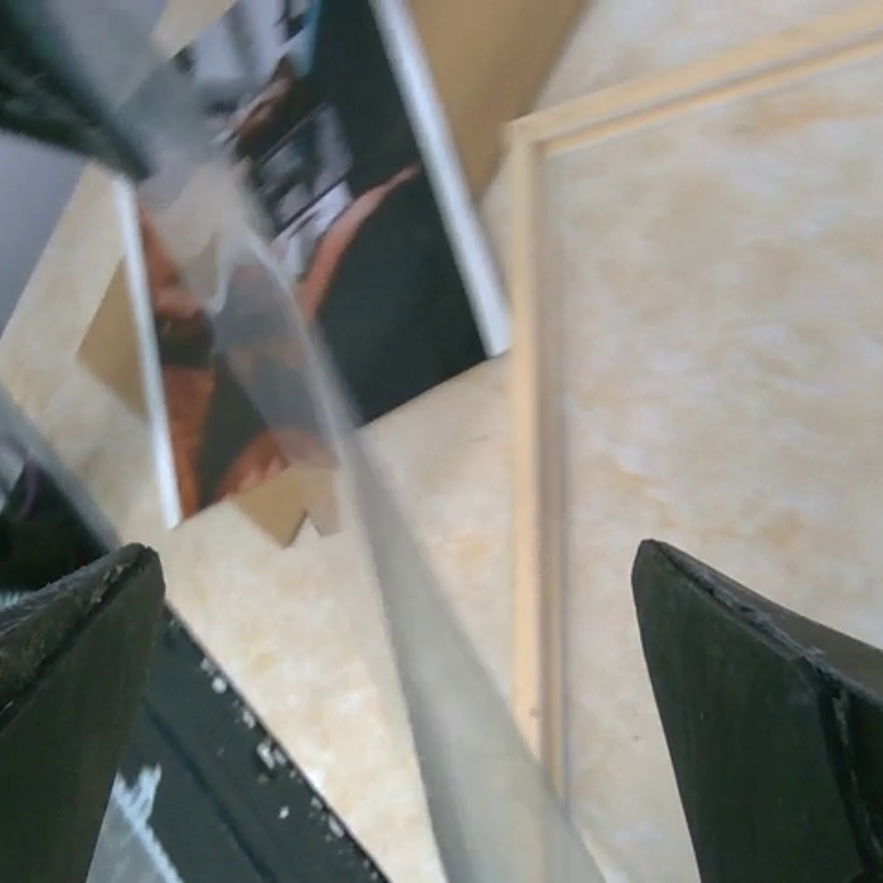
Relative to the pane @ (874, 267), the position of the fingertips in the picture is lower.
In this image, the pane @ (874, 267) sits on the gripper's right.
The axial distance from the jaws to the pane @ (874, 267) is 21 cm.
